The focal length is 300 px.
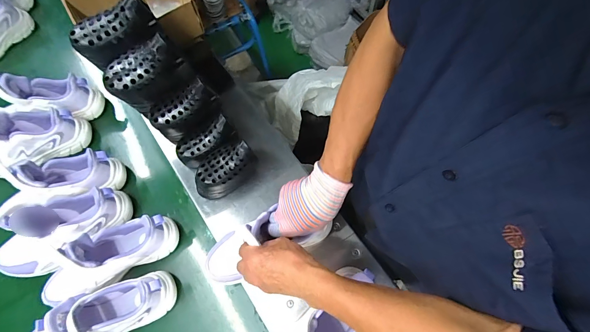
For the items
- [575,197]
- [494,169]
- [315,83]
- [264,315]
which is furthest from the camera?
[315,83]

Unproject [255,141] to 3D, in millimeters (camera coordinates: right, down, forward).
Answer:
(-90, -57, 676)

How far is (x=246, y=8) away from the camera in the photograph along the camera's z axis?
1067 mm

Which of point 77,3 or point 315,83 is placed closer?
point 77,3

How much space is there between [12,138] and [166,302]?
481 mm

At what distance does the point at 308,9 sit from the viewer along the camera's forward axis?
1.50 m

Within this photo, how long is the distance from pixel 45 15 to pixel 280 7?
1186 millimetres

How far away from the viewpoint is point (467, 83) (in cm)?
22.2

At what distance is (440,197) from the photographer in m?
0.30

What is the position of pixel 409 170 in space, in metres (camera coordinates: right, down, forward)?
(0.122, 0.005, 0.316)

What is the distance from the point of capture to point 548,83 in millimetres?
174

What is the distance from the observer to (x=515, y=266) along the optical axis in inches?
8.93

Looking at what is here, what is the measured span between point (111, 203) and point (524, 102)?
0.65 meters

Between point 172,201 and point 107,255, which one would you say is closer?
point 107,255

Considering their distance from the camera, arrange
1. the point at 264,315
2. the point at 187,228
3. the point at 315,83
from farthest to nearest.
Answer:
the point at 315,83 > the point at 187,228 > the point at 264,315

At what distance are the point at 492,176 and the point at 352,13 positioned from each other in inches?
60.33

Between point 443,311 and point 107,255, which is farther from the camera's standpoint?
point 107,255

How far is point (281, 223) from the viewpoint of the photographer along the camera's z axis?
464mm

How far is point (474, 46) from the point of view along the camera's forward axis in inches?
8.65

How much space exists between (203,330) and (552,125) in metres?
0.61

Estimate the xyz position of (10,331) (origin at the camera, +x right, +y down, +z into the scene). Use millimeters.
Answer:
(-538, 313, 560)

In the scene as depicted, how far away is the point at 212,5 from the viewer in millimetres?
968
